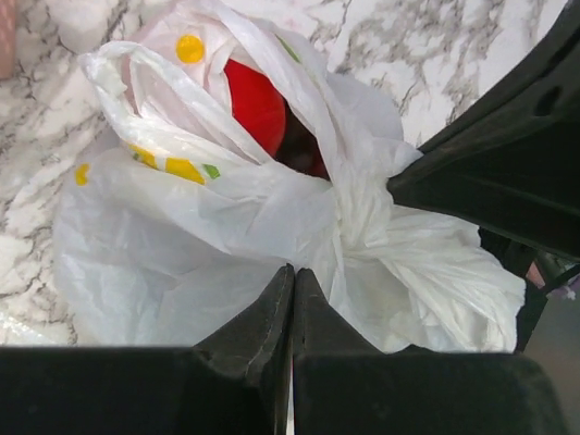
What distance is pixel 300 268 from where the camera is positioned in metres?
0.152

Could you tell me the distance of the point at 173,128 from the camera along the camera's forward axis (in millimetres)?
167

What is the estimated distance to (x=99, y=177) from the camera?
185 mm

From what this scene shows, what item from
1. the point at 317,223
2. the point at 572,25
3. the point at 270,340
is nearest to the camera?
the point at 270,340

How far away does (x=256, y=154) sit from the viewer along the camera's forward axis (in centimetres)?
17.0

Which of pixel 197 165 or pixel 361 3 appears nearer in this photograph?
pixel 197 165

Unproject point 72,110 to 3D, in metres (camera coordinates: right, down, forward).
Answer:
(-0.146, -0.072, 0.294)

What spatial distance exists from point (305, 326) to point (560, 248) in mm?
104

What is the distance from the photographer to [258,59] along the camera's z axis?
171 mm

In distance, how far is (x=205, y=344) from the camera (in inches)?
3.36

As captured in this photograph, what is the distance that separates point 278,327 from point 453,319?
11.6 centimetres

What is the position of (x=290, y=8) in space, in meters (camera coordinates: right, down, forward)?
(0.000, -0.175, 0.357)

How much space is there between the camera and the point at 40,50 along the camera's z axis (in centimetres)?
29.1

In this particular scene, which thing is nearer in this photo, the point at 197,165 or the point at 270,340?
the point at 270,340

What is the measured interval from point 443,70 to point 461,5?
0.077 meters

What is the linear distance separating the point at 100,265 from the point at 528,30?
0.490 m

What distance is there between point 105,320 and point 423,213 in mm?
155

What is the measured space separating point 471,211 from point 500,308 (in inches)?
2.02

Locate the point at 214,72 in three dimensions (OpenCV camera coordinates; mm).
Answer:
(-30, -59, 175)

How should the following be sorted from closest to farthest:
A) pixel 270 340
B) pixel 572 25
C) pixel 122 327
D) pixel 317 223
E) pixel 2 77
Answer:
pixel 270 340 < pixel 572 25 < pixel 317 223 < pixel 122 327 < pixel 2 77

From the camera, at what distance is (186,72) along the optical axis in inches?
6.81

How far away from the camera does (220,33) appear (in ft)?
0.575
